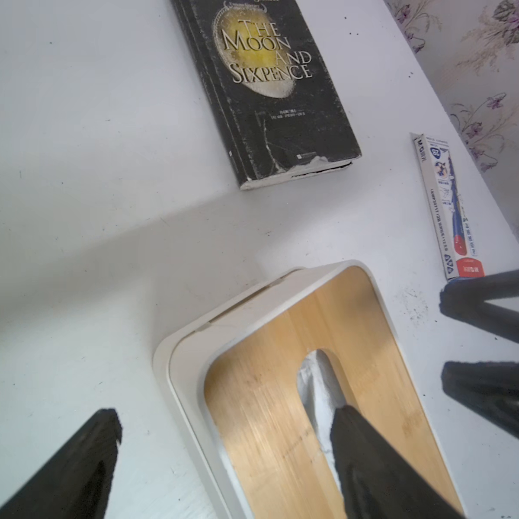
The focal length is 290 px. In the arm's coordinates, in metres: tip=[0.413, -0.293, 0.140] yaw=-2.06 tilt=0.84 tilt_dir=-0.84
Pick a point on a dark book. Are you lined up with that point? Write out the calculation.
Dark book: pixel (272, 94)
Going straight down, the gripper lands at: (206, 408)
Gap right in the image ≈ 0.089 m
Gap up in the image ≈ 0.256 m
Image right, in the arm's axes = (cos(yaw), sin(yaw)) = (cos(-2.06), sin(-2.06)) = (-0.470, -0.883)
Image up, in the arm's axes = (-sin(yaw), cos(yaw)) = (0.883, -0.470)
Move = gap right * image right + gap up * image up = 0.089 * (-0.470, -0.883) + 0.256 * (0.883, -0.470) = (0.184, -0.199) m
Target = tip + move = (0.413, -0.293) + (0.184, -0.199) = (0.597, -0.492) m
Distance to move = sqrt(0.184^2 + (-0.199)^2) = 0.271 m
Lined up (within 0.02 m)? 0.271 >= 0.02, so no
